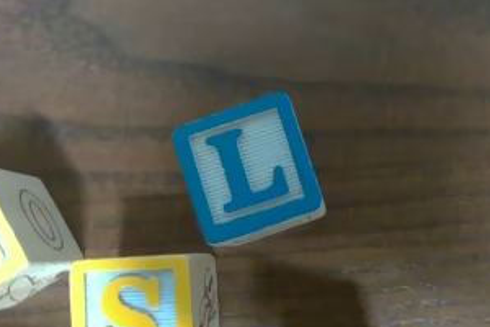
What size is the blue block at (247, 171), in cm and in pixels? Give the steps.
Real size ≈ 3.1 cm
Endpoints: (227, 110), (268, 232)
Apparent size = √((268 − 227)² + (232 − 110)²) = 129 px
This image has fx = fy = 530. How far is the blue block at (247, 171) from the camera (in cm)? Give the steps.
Depth = focal length × real size ÷ apparent size = 530 × 3.1 ÷ 129 = 12.7 cm
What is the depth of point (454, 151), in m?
0.154
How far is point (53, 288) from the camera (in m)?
0.160
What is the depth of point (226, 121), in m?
0.128
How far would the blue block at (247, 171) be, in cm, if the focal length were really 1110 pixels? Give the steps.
Depth = focal length × real size ÷ apparent size = 1110 × 3.1 ÷ 129 = 26.7 cm
